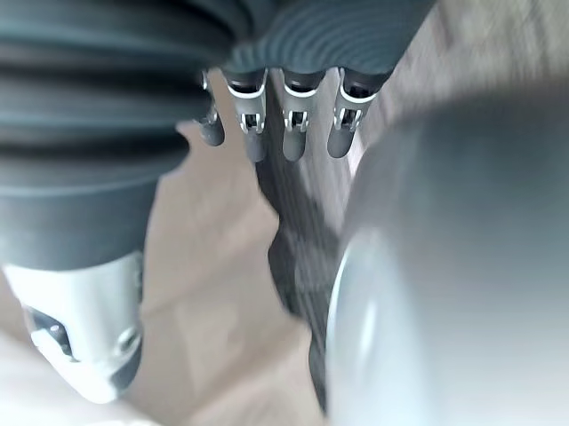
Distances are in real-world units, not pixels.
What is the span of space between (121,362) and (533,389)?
0.200 meters

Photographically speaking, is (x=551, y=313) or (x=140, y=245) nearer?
(x=140, y=245)

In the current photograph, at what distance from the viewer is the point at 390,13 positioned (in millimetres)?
64

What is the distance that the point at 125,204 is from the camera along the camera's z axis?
0.207 feet

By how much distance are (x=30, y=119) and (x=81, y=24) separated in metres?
0.019

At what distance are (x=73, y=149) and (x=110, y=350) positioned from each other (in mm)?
59

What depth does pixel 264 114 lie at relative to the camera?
0.150m

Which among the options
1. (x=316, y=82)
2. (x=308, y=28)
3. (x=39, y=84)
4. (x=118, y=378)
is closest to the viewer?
(x=39, y=84)

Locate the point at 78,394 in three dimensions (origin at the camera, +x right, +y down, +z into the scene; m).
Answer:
(-0.238, 0.205, 0.317)

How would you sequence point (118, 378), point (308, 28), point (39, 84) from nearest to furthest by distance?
1. point (39, 84)
2. point (308, 28)
3. point (118, 378)

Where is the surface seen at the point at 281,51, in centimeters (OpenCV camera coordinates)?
(0.1, -4.4, 6.8)

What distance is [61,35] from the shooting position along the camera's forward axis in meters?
0.040

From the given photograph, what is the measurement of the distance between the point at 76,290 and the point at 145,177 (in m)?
0.033

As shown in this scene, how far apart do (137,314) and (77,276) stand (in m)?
0.024

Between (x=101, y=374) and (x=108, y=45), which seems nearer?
(x=108, y=45)

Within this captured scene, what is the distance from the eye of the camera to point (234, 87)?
0.124 meters

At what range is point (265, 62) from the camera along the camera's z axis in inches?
2.81

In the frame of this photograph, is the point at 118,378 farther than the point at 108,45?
Yes

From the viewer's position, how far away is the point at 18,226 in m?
0.054

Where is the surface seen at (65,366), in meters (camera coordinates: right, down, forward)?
(-0.062, 0.042, 0.078)

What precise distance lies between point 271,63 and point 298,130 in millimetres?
91

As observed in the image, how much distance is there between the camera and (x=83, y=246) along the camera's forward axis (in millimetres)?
61

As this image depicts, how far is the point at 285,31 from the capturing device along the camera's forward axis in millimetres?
62
